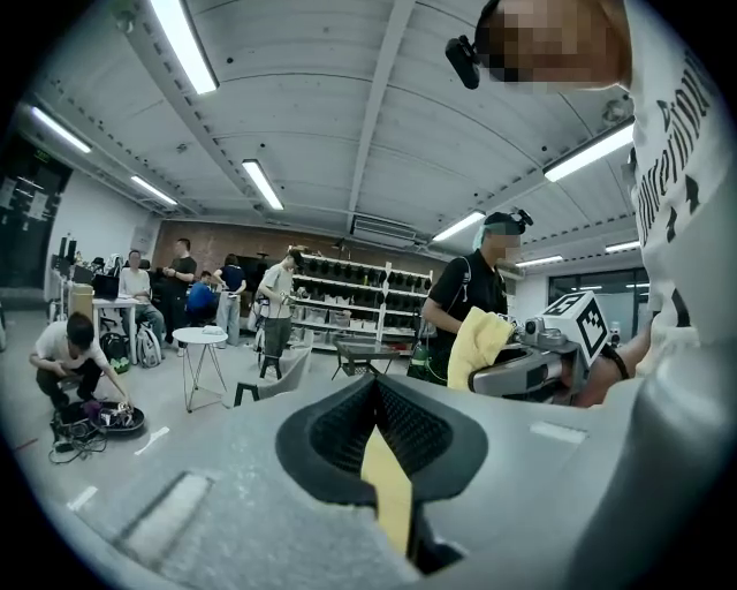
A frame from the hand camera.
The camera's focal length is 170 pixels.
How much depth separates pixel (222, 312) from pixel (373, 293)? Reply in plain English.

Pixel (373, 293) sits 3.7 feet further back.

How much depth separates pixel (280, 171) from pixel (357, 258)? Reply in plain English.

Pixel (357, 258) sits 6.2 feet further back.

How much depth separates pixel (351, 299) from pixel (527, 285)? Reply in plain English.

Pixel (527, 285) sits 2.9 feet further back.

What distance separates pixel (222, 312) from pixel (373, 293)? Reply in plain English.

~9.4 feet

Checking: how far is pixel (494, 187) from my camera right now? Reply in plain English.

6.4 feet or so.

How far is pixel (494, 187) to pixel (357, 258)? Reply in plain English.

Somewhere around 10.1 feet.

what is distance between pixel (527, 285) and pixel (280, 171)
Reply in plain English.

The distance is about 22.5 feet.

